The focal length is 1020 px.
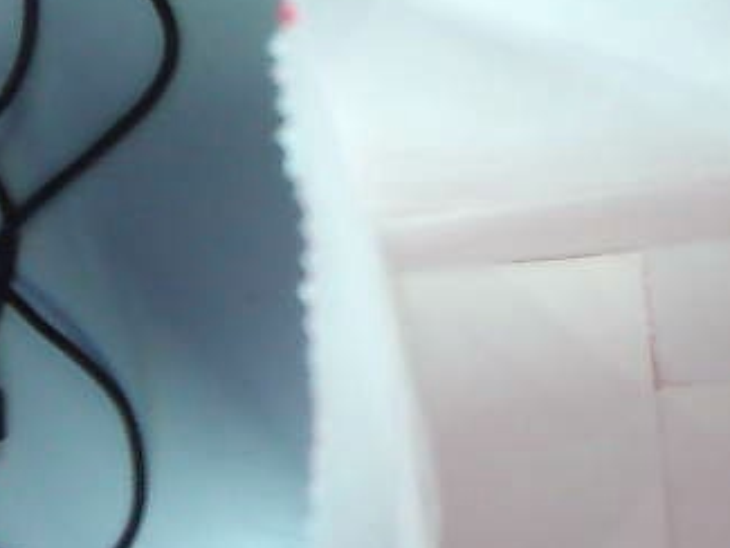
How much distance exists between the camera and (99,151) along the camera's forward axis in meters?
0.361

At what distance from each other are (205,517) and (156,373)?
0.176 ft

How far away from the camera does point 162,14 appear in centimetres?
35.0

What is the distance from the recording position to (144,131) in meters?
0.359

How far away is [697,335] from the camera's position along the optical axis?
0.793 ft

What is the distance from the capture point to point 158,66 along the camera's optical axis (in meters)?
0.355

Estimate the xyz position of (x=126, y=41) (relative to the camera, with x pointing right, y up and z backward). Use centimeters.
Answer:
(-8.0, 7.9, -35.5)

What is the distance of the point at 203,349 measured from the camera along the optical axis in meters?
0.367

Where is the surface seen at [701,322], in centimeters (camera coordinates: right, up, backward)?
(8.2, -1.2, -24.2)

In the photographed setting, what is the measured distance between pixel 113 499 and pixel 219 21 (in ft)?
0.562

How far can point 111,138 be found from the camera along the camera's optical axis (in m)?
0.360

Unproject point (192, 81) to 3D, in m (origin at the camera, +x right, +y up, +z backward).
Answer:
(-0.058, 0.066, -0.354)

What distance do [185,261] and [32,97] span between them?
0.076 m

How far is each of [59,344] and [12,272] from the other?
0.097 feet

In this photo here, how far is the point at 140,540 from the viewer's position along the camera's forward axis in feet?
1.250

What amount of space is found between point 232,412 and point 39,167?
10.7 cm

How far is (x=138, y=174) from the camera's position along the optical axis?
0.362 m
